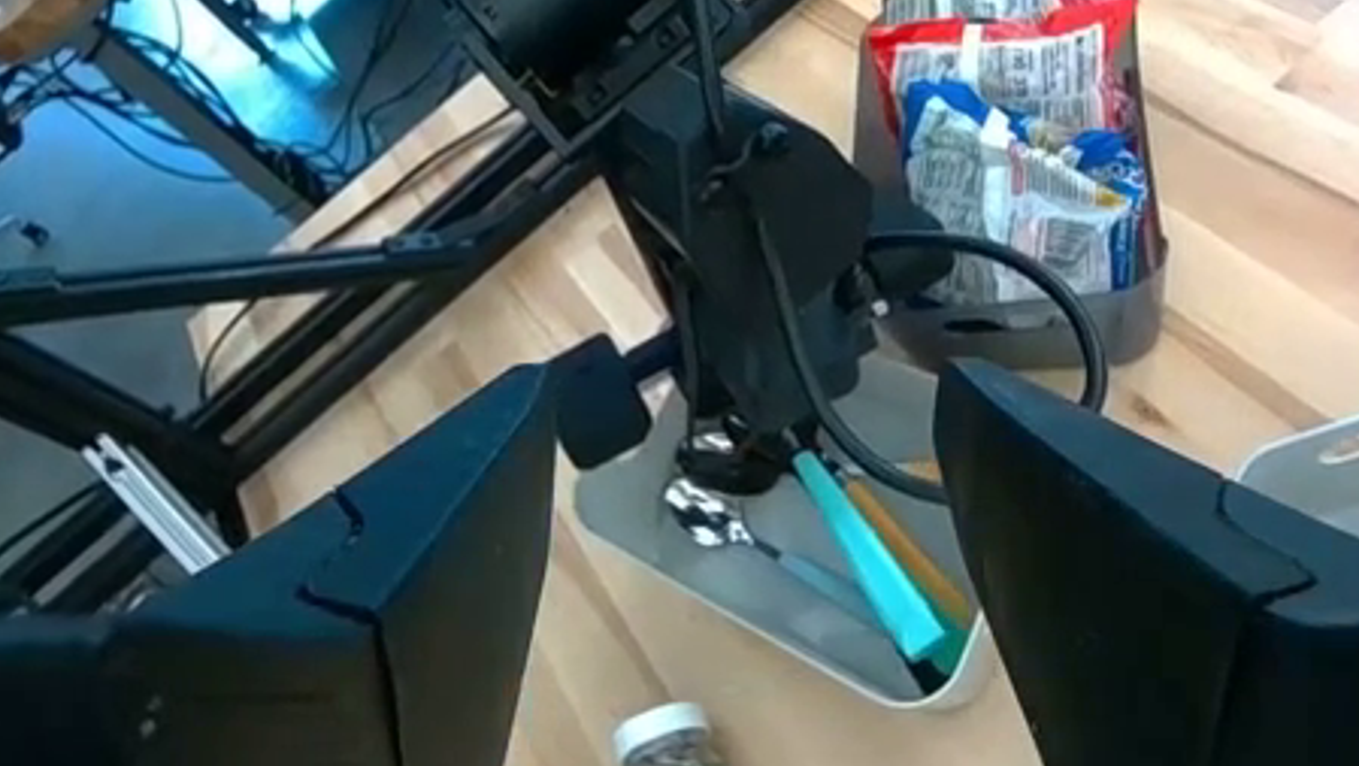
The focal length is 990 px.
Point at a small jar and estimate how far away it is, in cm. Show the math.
Pixel: (655, 740)
Opposite edges: (615, 750), (718, 750)
Size in pixels = 718 − 615 = 103 px
True size ≈ 4.5 cm
Distance = focal length × true size / size in pixels = 990 × 4.5 / 103 = 43.3 cm
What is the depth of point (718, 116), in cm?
30.6
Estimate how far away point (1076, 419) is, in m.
0.088
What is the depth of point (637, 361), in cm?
42.9
